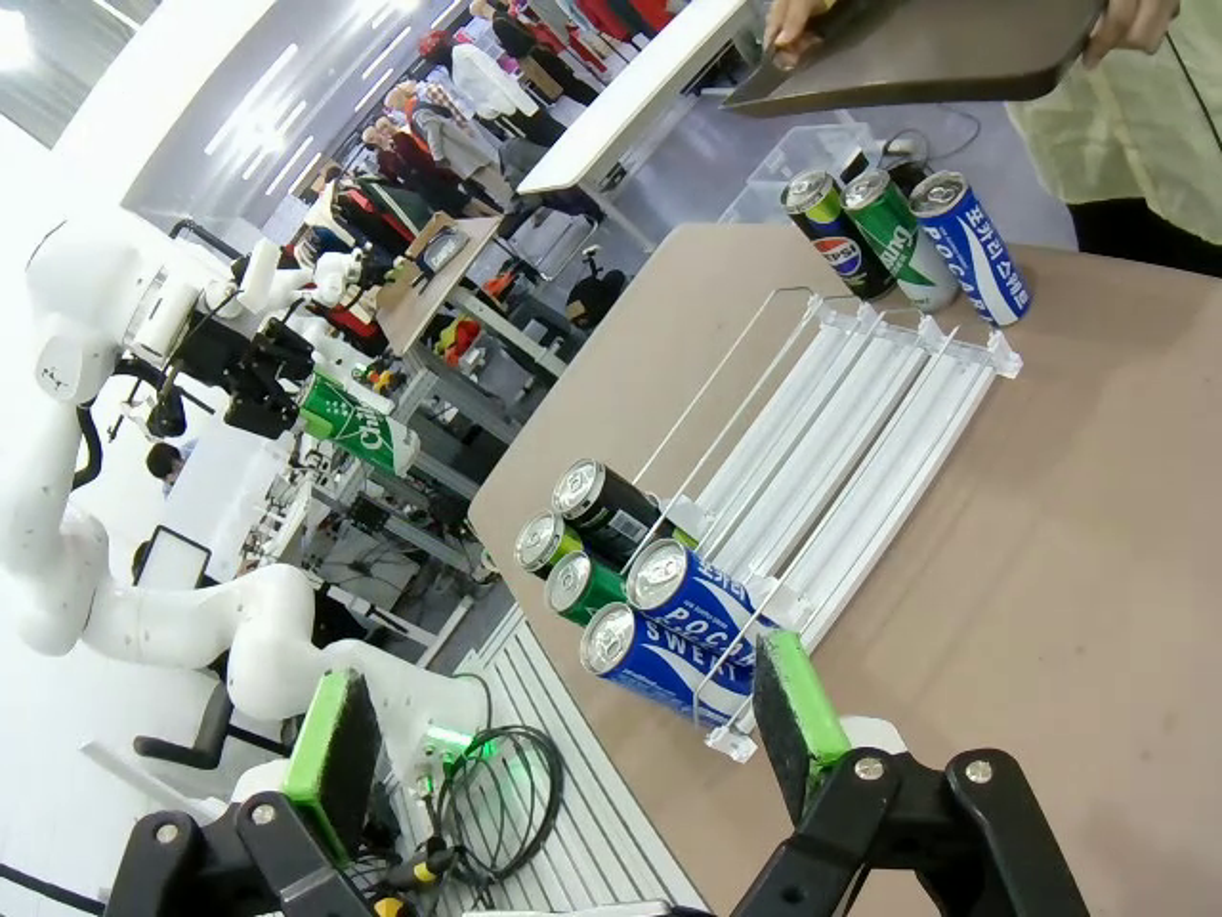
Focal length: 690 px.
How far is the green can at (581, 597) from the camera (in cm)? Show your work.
True size ≈ 4.9 cm
Edge pixels: (568, 620), (601, 564)
Size in the image = √((601 − 568)² + (620 − 564)²) = 65 px
Distance = focal length × true size / size in the image = 690 × 4.9 / 65 = 52.0 cm
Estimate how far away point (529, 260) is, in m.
4.482
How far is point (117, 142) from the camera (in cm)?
307.4
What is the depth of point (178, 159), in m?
3.581
